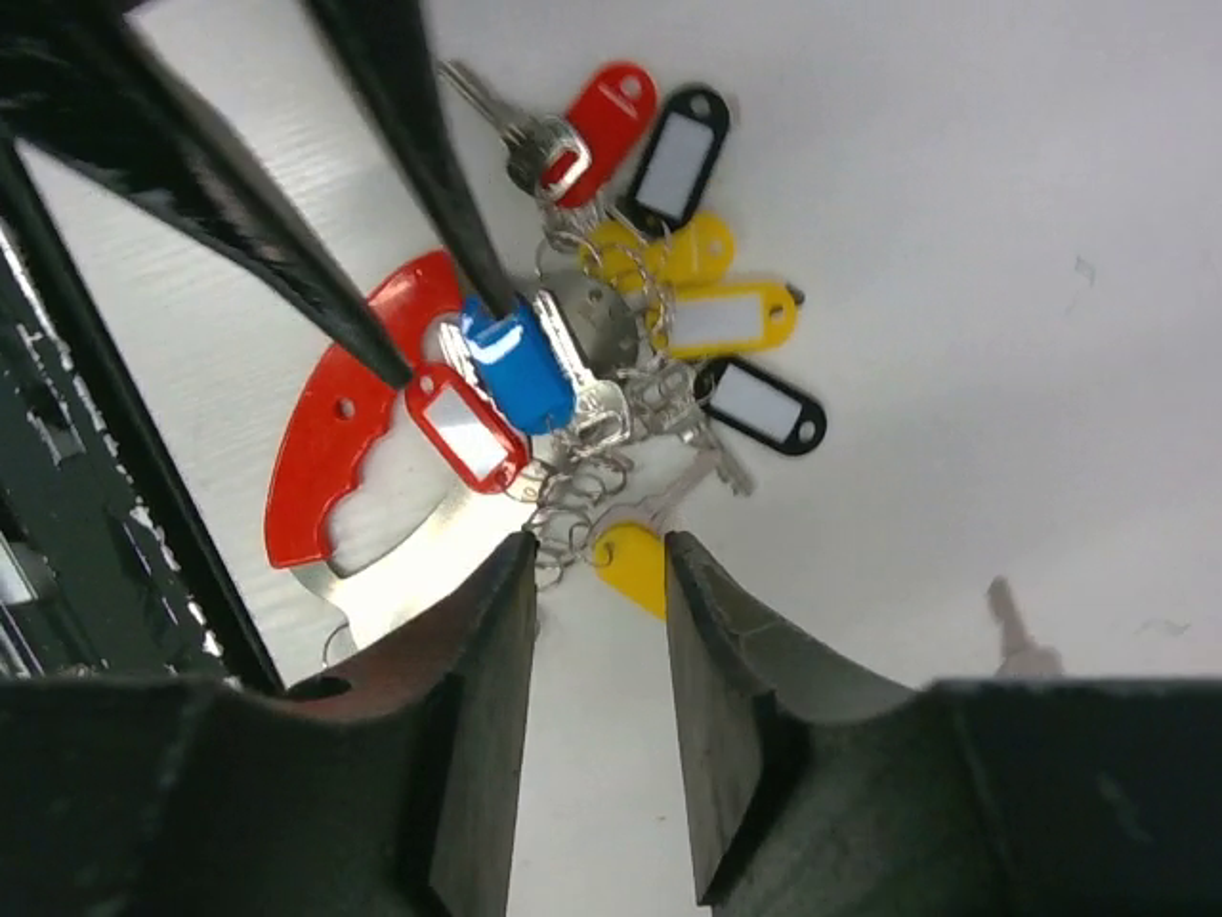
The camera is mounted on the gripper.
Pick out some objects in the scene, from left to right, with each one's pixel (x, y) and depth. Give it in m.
1. red handled metal tool: [342, 409], 0.242 m
2. silver metal key: [453, 346], 0.239 m
3. red key tag: [472, 436], 0.242 m
4. blue key tag: [514, 362], 0.233 m
5. silver metal key: [533, 144], 0.226 m
6. silver metal key: [602, 419], 0.245 m
7. red key tag: [615, 109], 0.225 m
8. yellow key tag: [629, 558], 0.248 m
9. silver metal key: [653, 512], 0.253 m
10. silver metal key: [663, 400], 0.245 m
11. black key tag: [682, 151], 0.227 m
12. yellow key tag: [701, 253], 0.235 m
13. black key tag: [734, 392], 0.246 m
14. silver metal key: [737, 478], 0.251 m
15. yellow key tag: [743, 316], 0.242 m

